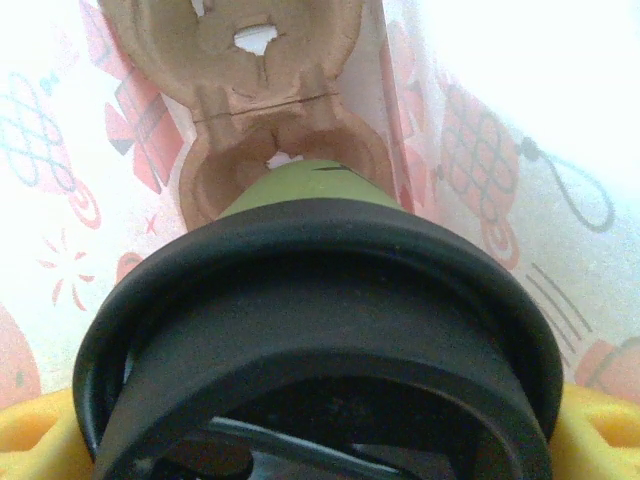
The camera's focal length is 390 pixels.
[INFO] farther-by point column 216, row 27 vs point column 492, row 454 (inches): 4.8
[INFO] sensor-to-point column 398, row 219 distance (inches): 2.5
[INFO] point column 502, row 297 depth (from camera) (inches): 2.6
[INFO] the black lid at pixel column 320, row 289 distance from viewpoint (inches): 2.4
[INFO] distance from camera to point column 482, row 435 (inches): 2.4
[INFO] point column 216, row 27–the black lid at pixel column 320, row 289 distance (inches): 6.7
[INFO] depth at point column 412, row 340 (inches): 2.2
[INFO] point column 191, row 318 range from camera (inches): 2.5
